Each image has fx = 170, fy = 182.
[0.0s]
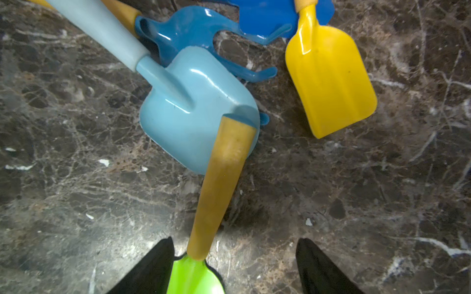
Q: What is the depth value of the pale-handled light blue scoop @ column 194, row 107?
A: From the lens, the pale-handled light blue scoop @ column 194, row 107 is about 0.132m away.
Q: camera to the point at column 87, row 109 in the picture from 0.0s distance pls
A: As far as I can tell, the point at column 87, row 109 in the picture from 0.0s is 0.130m from the camera.
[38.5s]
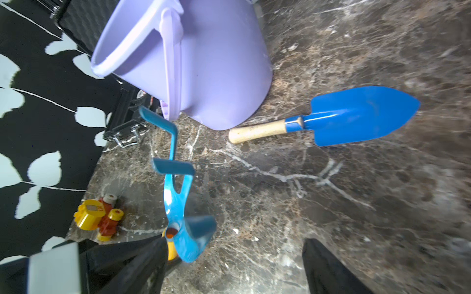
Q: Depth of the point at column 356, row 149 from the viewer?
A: In camera coordinates, the point at column 356, row 149 has a depth of 0.177m.
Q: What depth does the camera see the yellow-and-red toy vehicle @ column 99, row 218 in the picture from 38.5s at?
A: Seen from the camera, the yellow-and-red toy vehicle @ column 99, row 218 in the picture from 38.5s lies at a depth of 0.356m.
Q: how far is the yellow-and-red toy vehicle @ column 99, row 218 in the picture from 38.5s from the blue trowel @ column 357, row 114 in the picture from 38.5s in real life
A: distance from the blue trowel @ column 357, row 114 in the picture from 38.5s to the yellow-and-red toy vehicle @ column 99, row 218 in the picture from 38.5s is roughly 0.491m
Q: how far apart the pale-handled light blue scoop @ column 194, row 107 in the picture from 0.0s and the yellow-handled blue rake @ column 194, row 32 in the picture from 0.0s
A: Going straight from the pale-handled light blue scoop @ column 194, row 107 in the picture from 0.0s to the yellow-handled blue rake @ column 194, row 32 in the picture from 0.0s covers 0.056m.
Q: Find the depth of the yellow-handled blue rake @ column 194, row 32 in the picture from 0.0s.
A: The yellow-handled blue rake @ column 194, row 32 in the picture from 0.0s appears at a camera distance of 0.133m.
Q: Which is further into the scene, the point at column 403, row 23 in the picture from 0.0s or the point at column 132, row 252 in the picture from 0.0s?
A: In terms of distance to the camera, between the point at column 403, row 23 in the picture from 0.0s and the point at column 132, row 252 in the picture from 0.0s the larger belongs to the point at column 403, row 23 in the picture from 0.0s.
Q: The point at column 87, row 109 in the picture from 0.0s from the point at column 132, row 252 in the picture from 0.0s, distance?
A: Going straight from the point at column 87, row 109 in the picture from 0.0s to the point at column 132, row 252 in the picture from 0.0s covers 0.111m.
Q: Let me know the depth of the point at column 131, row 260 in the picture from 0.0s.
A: The camera is separated from the point at column 131, row 260 in the picture from 0.0s by 0.131m.
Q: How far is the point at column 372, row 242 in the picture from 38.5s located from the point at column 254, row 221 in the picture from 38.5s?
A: The point at column 372, row 242 in the picture from 38.5s and the point at column 254, row 221 in the picture from 38.5s sit about 0.117m from each other.
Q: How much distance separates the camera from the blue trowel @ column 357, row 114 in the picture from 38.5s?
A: Measured from the camera, the blue trowel @ column 357, row 114 in the picture from 38.5s is 0.179m away.
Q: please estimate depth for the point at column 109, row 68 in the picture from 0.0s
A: The range from the camera to the point at column 109, row 68 in the picture from 0.0s is 0.133m.
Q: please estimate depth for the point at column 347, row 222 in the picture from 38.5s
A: The point at column 347, row 222 in the picture from 38.5s is at a depth of 0.161m.
